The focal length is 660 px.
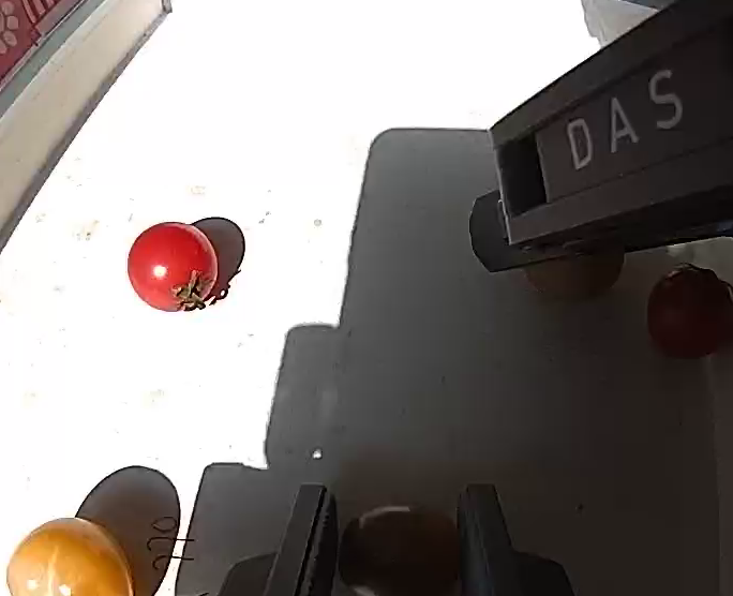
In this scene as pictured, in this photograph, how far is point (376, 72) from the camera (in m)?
0.221

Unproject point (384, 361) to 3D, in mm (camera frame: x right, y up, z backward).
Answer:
(4, -15, -152)

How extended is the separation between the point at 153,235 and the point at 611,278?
0.372 ft

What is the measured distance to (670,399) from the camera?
146 mm

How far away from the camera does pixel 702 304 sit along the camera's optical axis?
0.140 m

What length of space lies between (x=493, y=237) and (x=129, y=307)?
0.091 m

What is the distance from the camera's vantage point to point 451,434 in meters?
0.141

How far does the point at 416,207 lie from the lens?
0.594 ft

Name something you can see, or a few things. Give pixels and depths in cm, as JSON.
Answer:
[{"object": "dark round fruit", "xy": [400, 557], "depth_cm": 10.9}, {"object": "red cherry tomato", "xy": [173, 265], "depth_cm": 14.7}, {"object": "yellow-orange tomato", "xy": [71, 581], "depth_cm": 9.9}]

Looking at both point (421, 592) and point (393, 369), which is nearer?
point (421, 592)

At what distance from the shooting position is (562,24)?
227mm

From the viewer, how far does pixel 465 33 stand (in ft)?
0.779

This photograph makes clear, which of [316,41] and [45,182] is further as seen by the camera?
[316,41]

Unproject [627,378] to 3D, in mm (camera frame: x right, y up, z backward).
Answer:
(63, -19, -149)

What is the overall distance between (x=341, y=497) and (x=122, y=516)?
0.047 m

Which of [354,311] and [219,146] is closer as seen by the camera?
[354,311]

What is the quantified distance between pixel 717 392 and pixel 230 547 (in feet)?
0.390

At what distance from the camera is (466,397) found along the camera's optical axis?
14.6cm
